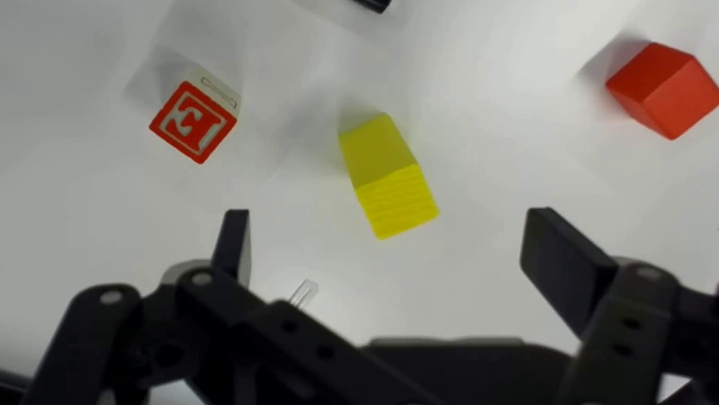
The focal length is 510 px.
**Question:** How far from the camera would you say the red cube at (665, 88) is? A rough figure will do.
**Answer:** 224 mm

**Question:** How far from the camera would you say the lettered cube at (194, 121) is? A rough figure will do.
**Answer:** 219 mm

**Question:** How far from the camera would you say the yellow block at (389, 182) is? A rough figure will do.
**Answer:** 200 mm

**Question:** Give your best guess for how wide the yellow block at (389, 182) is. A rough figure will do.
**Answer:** 26 mm

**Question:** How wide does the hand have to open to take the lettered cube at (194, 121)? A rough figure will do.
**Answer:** 29 mm

